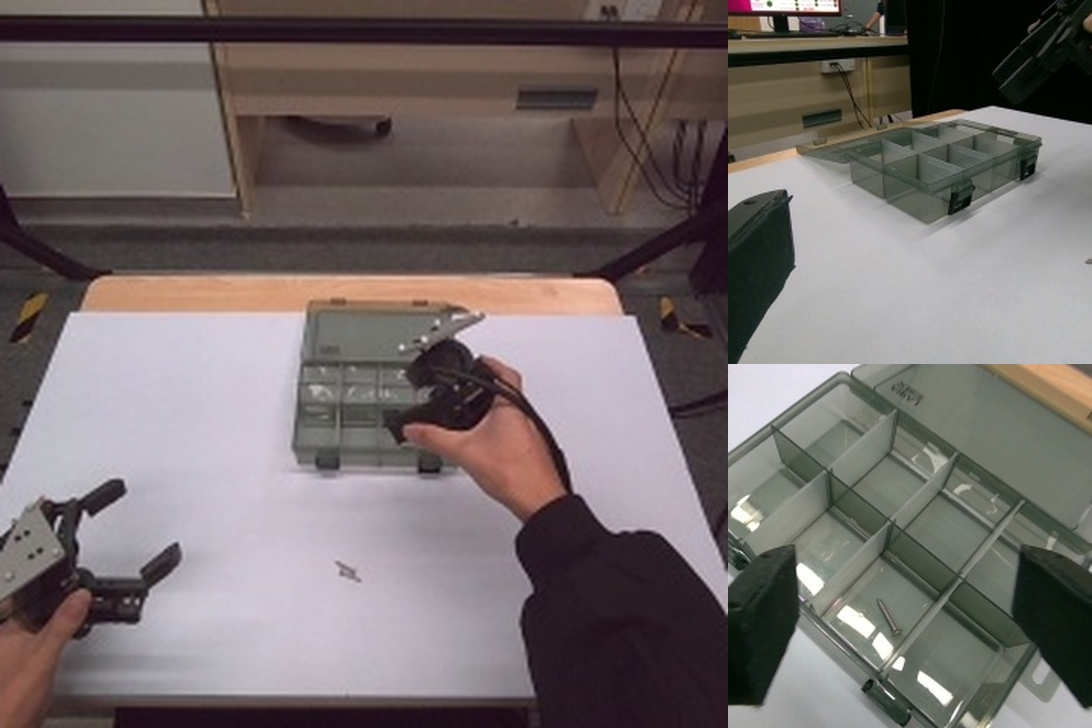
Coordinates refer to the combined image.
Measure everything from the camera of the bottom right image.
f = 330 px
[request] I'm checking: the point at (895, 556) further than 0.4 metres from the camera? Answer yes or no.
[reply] No.
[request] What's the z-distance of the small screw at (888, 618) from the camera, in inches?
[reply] Depth: 7.7 inches.
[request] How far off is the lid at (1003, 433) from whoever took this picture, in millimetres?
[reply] The lid at (1003, 433) sits about 264 millimetres away.
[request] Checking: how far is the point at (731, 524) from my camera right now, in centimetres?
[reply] Approximately 20.3 centimetres.
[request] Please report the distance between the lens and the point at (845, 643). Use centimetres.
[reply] Approximately 15.0 centimetres.
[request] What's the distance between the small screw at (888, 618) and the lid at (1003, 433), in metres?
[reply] That's roughly 0.171 metres.
